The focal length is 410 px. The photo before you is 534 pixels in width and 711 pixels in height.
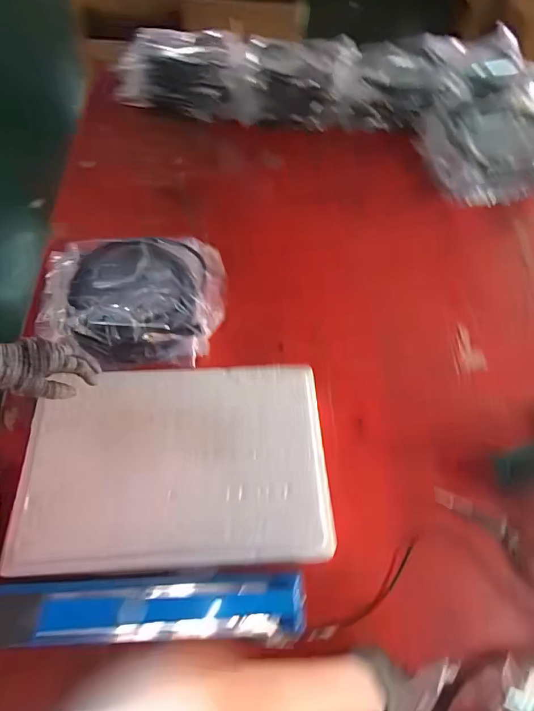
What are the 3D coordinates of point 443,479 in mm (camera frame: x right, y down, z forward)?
(280, 198, 657)

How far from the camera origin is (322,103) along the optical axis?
97.4cm

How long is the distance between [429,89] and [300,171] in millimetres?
349

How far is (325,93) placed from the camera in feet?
3.149

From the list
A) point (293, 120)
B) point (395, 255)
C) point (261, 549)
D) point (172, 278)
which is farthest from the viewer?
point (395, 255)

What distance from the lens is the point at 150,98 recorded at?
1010mm

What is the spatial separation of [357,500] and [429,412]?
18.8 centimetres

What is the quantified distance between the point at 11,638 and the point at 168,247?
0.603m

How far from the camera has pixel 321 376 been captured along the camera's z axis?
2.378 feet

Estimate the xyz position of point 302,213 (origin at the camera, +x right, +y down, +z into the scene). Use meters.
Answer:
(0.105, -0.415, 1.203)

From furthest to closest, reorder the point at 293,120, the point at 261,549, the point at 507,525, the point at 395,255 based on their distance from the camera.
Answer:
the point at 395,255, the point at 293,120, the point at 507,525, the point at 261,549

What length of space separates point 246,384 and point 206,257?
27.0cm

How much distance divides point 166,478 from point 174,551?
9.4cm

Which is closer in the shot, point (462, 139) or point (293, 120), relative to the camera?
point (462, 139)

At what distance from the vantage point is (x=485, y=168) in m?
0.881

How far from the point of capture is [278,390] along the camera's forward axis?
648 mm

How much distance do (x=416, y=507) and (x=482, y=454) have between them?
0.133m

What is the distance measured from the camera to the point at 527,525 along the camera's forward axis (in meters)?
0.610

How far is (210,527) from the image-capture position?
55.1cm

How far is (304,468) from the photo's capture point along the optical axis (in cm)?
60.2

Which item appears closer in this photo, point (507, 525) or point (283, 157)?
point (507, 525)

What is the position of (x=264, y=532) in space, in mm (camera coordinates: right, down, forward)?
(-3, 237, 552)

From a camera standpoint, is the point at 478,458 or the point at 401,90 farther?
the point at 401,90
